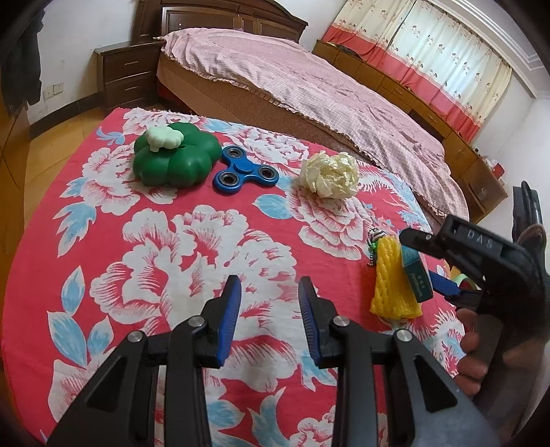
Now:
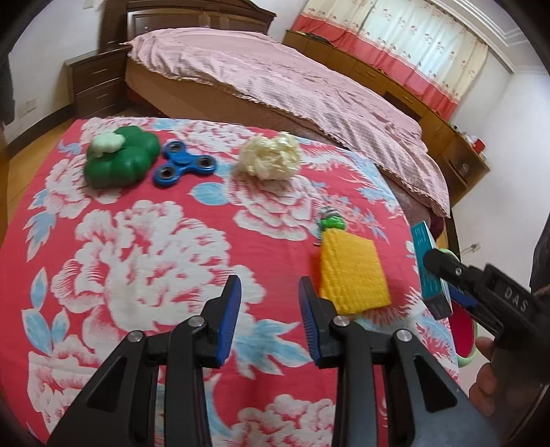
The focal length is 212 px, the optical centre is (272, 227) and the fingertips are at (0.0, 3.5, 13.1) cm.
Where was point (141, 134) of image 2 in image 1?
[199, 134]
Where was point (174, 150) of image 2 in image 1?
[233, 156]
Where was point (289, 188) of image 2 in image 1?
[344, 208]
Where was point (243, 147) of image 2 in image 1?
[304, 162]
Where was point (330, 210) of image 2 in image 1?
[378, 232]
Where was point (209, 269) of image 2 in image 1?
[278, 284]
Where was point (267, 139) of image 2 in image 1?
[329, 157]
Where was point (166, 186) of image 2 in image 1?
[228, 193]
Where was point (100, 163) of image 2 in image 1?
[156, 158]
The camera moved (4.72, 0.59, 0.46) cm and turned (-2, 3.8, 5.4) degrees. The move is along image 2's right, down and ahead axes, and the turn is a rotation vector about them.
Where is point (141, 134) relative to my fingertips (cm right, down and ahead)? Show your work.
Same point in image 1: (199, 134)
Lens distortion: too large to triangulate
Depth ≈ 18.6 cm
Right of the camera ≈ -14.6 cm
Down from the camera ≈ -10.3 cm
From the fingertips = (right, down, depth) − fingertips = (-14.6, -10.3, 18.6) − (0.0, 3.5, 13.1) = (-14.6, -13.8, 5.5) cm
Between the fingers? no
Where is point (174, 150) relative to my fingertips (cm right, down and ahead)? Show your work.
Same point in image 1: (233, 156)
Lens distortion: too large to triangulate
Depth ≈ 21.1 cm
Right of the camera ≈ -11.1 cm
Down from the camera ≈ -8.7 cm
From the fingertips = (right, down, depth) − fingertips = (-11.1, -8.7, 21.1) − (0.0, 3.5, 13.1) = (-11.1, -12.2, 8.0) cm
Between the fingers? no
